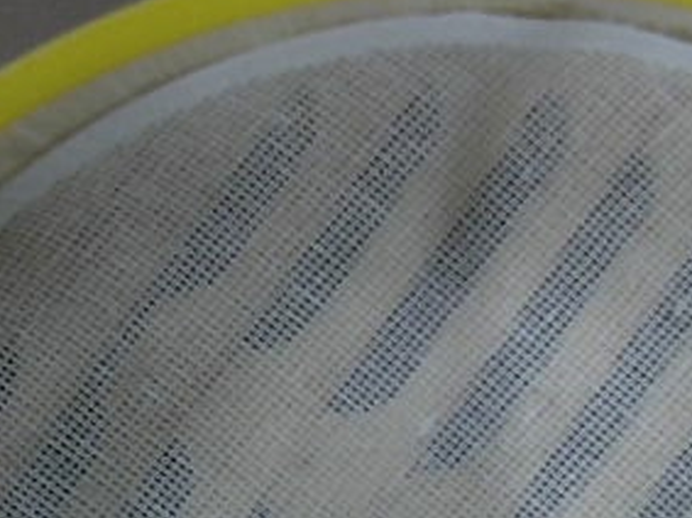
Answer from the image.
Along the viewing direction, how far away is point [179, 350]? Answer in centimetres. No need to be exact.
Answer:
16
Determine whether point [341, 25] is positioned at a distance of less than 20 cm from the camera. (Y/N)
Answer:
Y
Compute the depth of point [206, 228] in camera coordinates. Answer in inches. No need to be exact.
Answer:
6
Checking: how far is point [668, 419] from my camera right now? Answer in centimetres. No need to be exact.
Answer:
16
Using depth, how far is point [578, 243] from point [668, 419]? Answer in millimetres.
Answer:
30
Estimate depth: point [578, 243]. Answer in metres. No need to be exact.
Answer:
0.16
